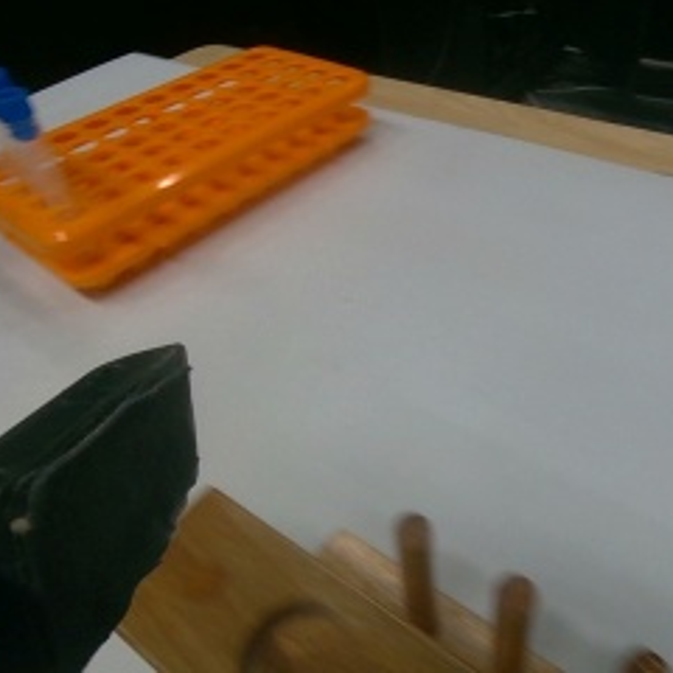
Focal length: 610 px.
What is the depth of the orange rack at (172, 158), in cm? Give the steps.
True size ≈ 23.7 cm
Edges: (10, 237), (365, 89)
Size in pixels = √((365 − 10)² + (237 − 89)²) = 385 px
Distance from the camera = focal length × true size / size in pixels = 610 × 23.7 / 385 = 37.6 cm
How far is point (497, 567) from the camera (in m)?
0.216
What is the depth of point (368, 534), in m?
0.229
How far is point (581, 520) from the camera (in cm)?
22.8
